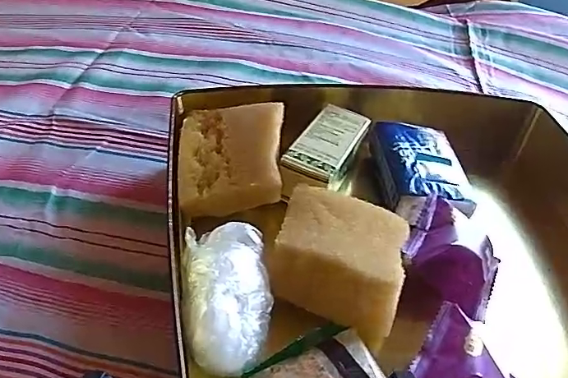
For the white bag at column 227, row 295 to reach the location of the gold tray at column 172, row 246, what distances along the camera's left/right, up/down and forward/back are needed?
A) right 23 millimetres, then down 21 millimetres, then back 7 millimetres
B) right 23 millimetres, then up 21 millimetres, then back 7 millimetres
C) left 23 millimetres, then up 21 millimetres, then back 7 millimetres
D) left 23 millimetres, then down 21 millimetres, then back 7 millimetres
C) left 23 millimetres, then up 21 millimetres, then back 7 millimetres
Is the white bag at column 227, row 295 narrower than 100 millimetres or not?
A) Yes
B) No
A) Yes
